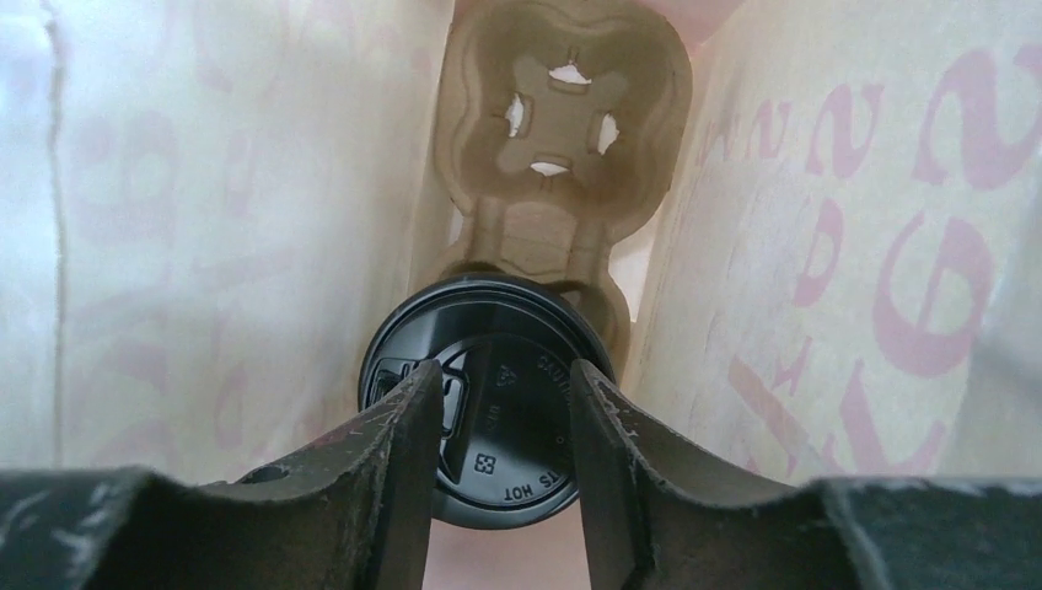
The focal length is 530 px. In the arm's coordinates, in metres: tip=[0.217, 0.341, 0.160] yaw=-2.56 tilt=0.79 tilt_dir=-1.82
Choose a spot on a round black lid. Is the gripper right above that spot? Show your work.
Round black lid: pixel (504, 334)
Where the gripper would land: (430, 320)
Gap right in the picture ≈ 0.018 m
Gap up in the picture ≈ -0.003 m
Picture right, in the arm's axes = (cos(yaw), sin(yaw)) = (cos(-2.56), sin(-2.56)) = (-0.836, -0.549)
Picture up, in the arm's axes = (-sin(yaw), cos(yaw)) = (0.549, -0.836)
Move = gap right · picture right + gap up · picture up = 0.018 · (-0.836, -0.549) + (-0.003) · (0.549, -0.836) = (-0.017, -0.007) m
Goal = tip + move = (0.217, 0.341) + (-0.017, -0.007) = (0.200, 0.334) m
Distance to move = √((-0.017)² + (-0.007)²) = 0.018 m
Lined up (within 0.02 m)? 0.018 < 0.02, so yes
